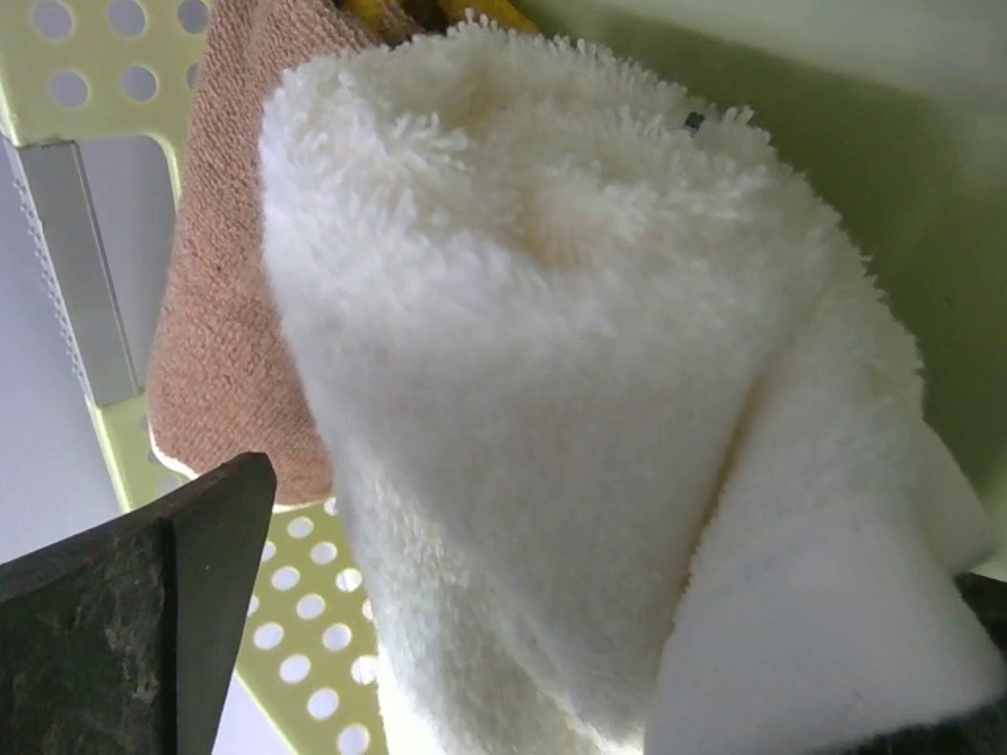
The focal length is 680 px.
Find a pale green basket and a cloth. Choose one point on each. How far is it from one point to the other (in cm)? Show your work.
Pale green basket: pixel (74, 54), depth ≈ 14.9 cm
Cloth: pixel (663, 518), depth ≈ 8.1 cm
Offset across the image ≈ 14.4 cm
Depth offset = 14.9 - 8.1 = 6.8 cm
Straight-line distance = sqrt(offset across the image^2 + depth offset^2) = sqrt(14.4^2 + 6.8^2) = 15.9 cm
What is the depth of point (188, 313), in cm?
15.1
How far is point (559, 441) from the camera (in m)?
0.082
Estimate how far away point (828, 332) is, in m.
0.075
